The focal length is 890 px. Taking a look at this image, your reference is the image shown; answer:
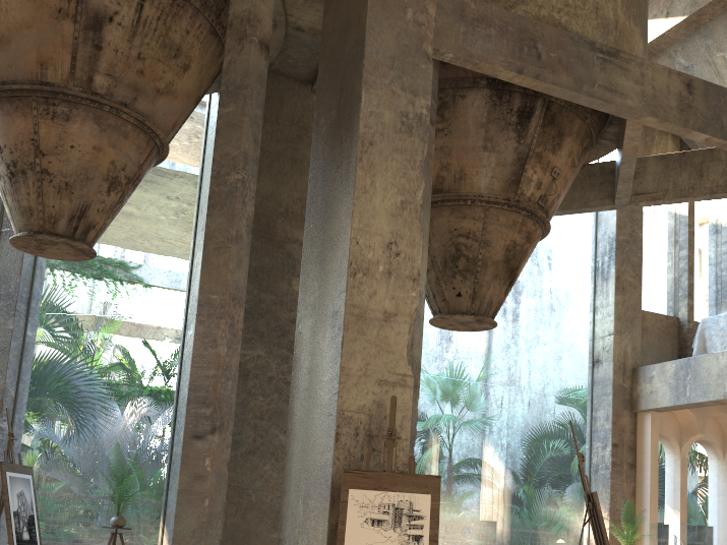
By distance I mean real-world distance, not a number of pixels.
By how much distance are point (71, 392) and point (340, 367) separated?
3505cm

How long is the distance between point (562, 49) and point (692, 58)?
6.56 m

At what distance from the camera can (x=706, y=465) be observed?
5580 centimetres

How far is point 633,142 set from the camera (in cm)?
1042

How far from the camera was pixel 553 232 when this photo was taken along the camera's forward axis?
60.4m

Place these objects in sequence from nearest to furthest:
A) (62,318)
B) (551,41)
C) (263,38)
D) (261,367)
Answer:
(263,38) → (551,41) → (261,367) → (62,318)

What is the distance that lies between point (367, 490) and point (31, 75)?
5.05 m

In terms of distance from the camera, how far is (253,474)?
1011 cm

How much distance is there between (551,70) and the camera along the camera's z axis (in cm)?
936

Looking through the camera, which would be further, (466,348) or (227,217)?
(466,348)

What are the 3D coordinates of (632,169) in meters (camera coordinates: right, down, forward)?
(3.30, -1.25, 11.11)

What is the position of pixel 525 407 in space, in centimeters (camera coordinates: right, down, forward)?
(1036, 862, 5661)

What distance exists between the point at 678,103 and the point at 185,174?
40350mm

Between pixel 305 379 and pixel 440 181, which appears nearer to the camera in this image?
pixel 305 379

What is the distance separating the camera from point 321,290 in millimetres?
7339

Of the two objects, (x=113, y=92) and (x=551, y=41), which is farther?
(x=551, y=41)

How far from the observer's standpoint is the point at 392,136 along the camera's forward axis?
24.1ft

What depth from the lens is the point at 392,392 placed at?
680cm

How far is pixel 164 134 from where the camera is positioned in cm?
931

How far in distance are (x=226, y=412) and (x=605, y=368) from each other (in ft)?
27.8

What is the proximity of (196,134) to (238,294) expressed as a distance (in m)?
43.3

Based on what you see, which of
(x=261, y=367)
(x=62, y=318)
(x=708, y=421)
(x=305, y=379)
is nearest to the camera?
(x=305, y=379)

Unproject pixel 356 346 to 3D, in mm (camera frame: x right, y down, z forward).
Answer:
(-54, 562, 6770)
